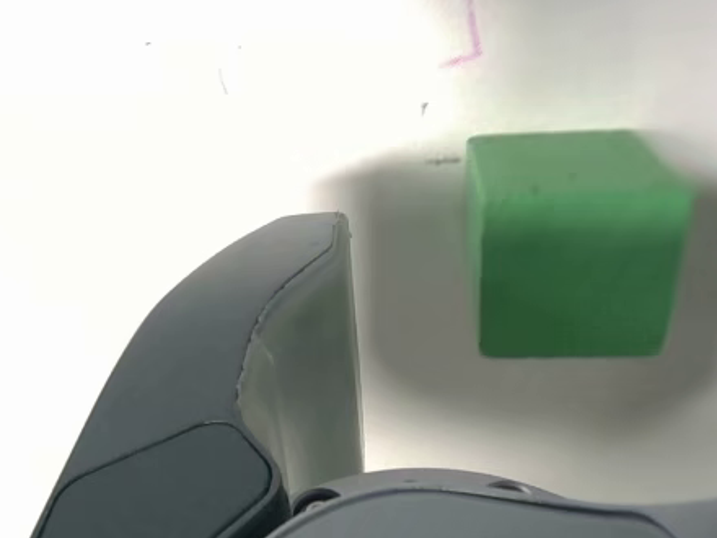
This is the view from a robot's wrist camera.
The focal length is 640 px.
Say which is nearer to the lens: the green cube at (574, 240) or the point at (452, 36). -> green cube at (574, 240)
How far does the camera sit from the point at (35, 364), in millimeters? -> 208
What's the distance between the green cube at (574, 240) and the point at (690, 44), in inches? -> 2.3
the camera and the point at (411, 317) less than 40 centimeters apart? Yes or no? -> yes
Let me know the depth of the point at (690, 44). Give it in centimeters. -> 14.6
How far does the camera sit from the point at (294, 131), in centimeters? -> 16.3
